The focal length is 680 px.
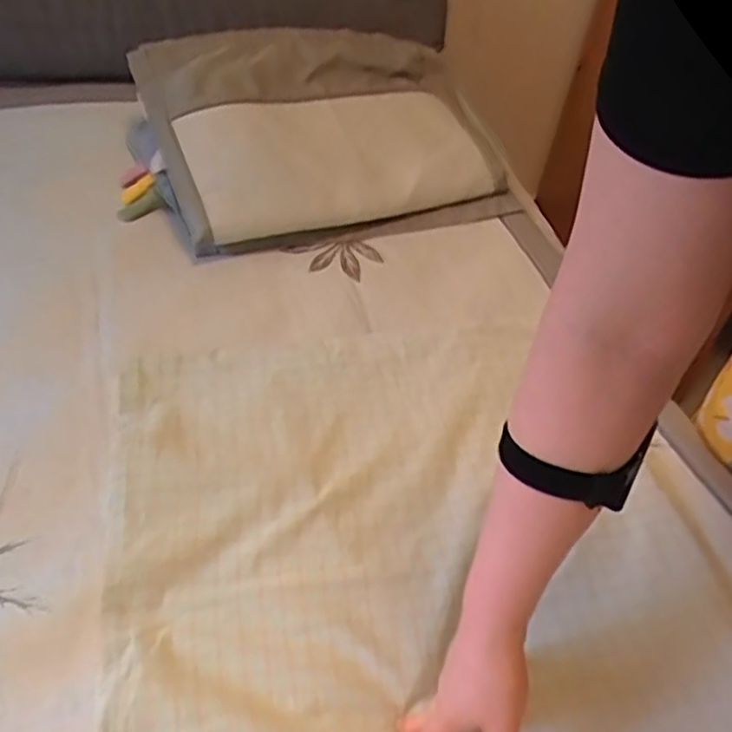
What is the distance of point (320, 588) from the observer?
24.14 inches

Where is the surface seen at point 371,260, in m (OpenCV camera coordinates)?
(0.008, -0.152, 0.976)

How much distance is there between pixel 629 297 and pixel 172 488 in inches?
18.10

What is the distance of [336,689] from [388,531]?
0.496ft

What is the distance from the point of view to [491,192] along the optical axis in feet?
3.50

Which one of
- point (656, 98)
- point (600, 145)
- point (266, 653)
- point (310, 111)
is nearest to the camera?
point (600, 145)

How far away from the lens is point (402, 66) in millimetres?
1084

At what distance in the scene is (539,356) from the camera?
15.50 inches

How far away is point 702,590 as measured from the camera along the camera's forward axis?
633 millimetres

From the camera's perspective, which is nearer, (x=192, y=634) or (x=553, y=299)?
(x=553, y=299)

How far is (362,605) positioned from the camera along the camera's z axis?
2.012 feet

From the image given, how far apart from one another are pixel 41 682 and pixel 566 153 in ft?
4.95

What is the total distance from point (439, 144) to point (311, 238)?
0.26 metres

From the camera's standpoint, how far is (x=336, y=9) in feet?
3.72

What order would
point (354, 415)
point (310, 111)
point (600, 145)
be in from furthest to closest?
point (310, 111)
point (354, 415)
point (600, 145)

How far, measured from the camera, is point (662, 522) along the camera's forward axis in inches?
26.46

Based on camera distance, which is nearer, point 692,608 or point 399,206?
point 692,608

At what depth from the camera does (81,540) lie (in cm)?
63.2

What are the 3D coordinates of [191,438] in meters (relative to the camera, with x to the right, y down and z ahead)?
(-0.181, 0.075, 0.700)

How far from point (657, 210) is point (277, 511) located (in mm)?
450

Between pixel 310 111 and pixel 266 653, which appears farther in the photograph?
pixel 310 111

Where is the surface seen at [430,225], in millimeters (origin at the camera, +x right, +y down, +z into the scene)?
(97, -212, 1017)

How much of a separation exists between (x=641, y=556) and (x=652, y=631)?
7.1 cm
